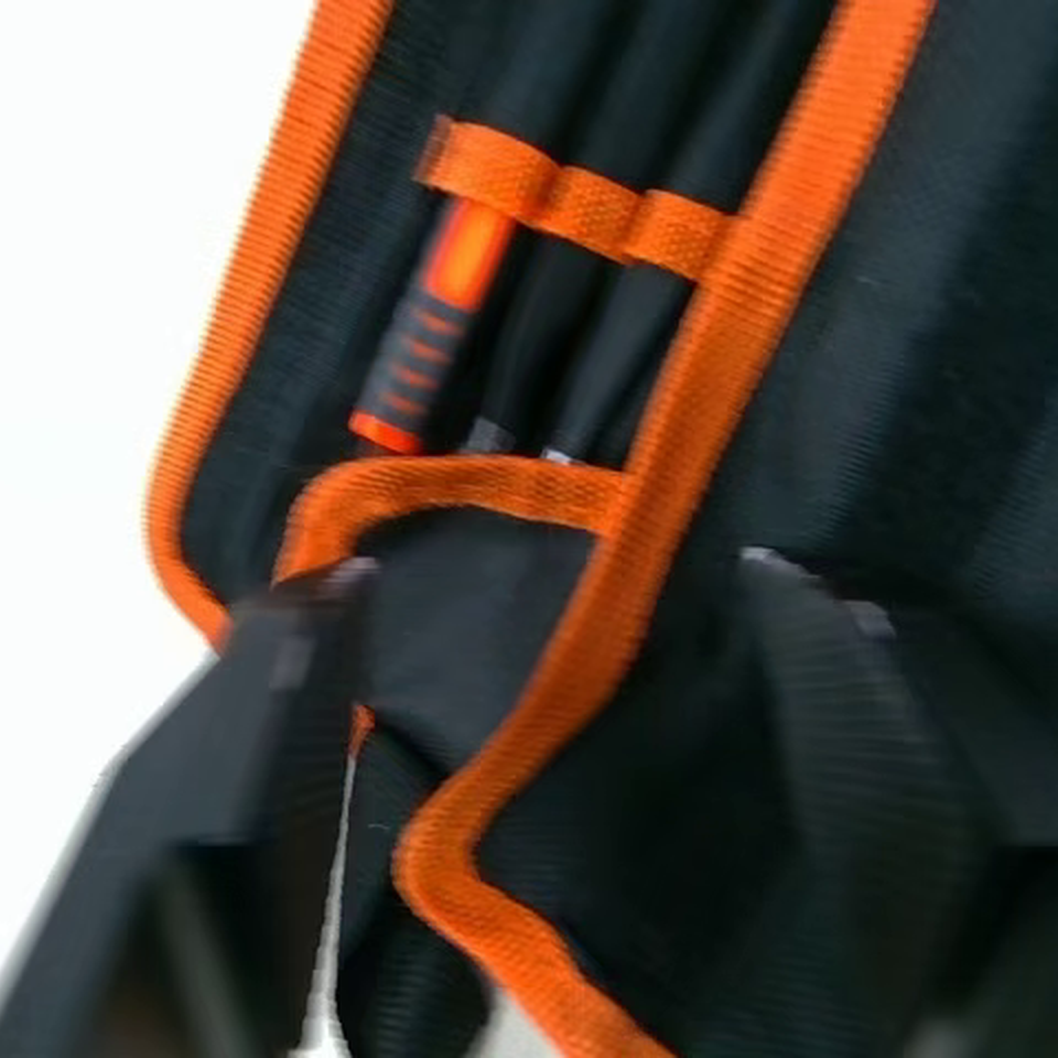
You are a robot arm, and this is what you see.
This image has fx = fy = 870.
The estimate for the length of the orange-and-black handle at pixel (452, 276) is 3.8 cm.
